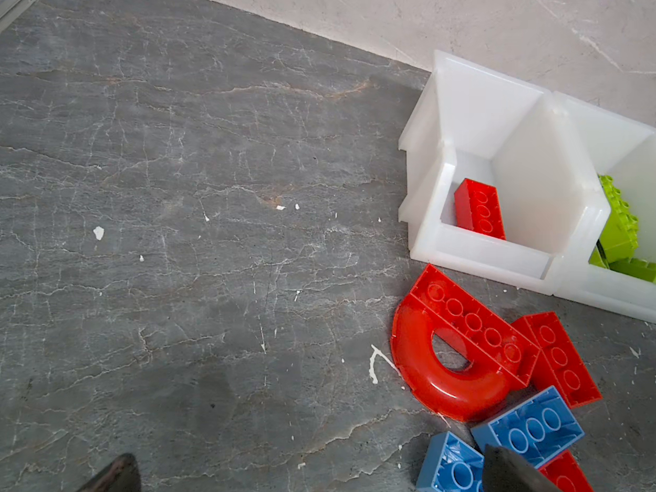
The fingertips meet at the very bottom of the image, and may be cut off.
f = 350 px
[request] tool tip to the blue brick @ <536, 428>, distance please
[centimetres] Digits only.
[reply] 19.6
[request] side-to-side offset of the red oblong plastic brick @ <561, 369> from fingertips
[centimetres] Digits only. Positive means right.
[reply] +18.1
[request] Would the gripper still be short of the red oblong plastic brick @ <561, 369> after advancing 7 cm in the direction it points? (yes/no)
[reply] Yes.
